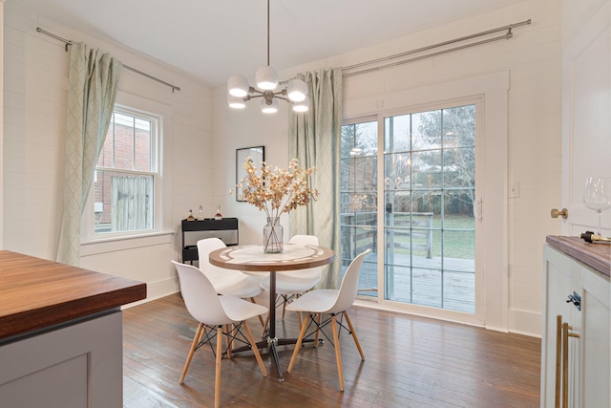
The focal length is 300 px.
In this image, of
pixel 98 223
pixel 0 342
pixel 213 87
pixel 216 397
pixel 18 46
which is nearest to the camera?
pixel 0 342

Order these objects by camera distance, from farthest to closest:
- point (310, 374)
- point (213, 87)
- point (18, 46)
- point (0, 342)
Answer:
1. point (213, 87)
2. point (18, 46)
3. point (310, 374)
4. point (0, 342)

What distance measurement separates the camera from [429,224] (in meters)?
3.12

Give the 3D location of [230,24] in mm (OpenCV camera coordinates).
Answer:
(-735, -1759, 2963)

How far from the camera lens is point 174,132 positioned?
400cm

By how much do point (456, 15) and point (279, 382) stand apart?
344cm

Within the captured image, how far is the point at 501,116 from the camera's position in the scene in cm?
273

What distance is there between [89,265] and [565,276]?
148 inches

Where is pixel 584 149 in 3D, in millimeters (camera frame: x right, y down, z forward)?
(1433, -279, 1551)

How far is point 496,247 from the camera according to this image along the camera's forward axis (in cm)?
277

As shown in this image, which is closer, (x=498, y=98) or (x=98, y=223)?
(x=498, y=98)

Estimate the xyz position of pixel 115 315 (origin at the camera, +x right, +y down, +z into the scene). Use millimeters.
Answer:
(-452, 265, 717)

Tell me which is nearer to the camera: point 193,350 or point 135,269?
point 193,350

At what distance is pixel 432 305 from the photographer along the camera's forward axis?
3.12 metres

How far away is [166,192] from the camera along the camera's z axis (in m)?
3.90

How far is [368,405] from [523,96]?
2.78 meters

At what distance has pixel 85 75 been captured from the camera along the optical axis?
2953 mm

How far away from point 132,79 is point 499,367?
14.6 ft

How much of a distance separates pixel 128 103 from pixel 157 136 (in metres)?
0.51

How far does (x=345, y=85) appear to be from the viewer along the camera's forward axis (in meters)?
3.52

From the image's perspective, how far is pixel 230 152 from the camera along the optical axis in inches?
174

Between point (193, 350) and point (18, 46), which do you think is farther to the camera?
point (18, 46)

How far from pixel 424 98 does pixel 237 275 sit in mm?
2514
